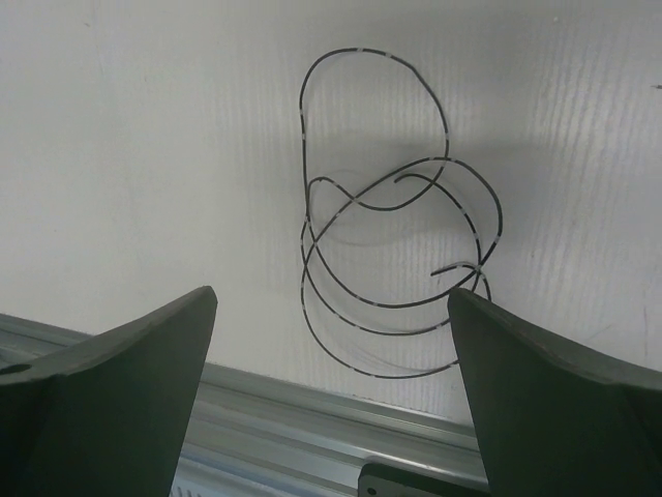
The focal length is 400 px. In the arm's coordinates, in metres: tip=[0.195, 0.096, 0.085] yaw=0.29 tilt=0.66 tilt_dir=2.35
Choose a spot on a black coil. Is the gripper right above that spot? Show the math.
Black coil: pixel (311, 249)
Going straight down, the gripper lands at: (379, 245)
Gap right in the image ≈ -0.039 m
Gap up in the image ≈ -0.006 m
Image right, in the arm's axes = (cos(yaw), sin(yaw)) = (cos(0.29), sin(0.29)) = (0.958, 0.286)
Image up, in the arm's axes = (-sin(yaw), cos(yaw)) = (-0.286, 0.958)
Move = gap right · image right + gap up · image up = -0.039 · (0.958, 0.286) + (-0.006) · (-0.286, 0.958) = (-0.036, -0.017) m
Goal = tip + move = (0.195, 0.096) + (-0.036, -0.017) = (0.159, 0.079) m
Length of the move = √((-0.036)² + (-0.017)²) = 0.040 m
Lined up (within 0.02 m)? 0.040 ≥ 0.02, so no
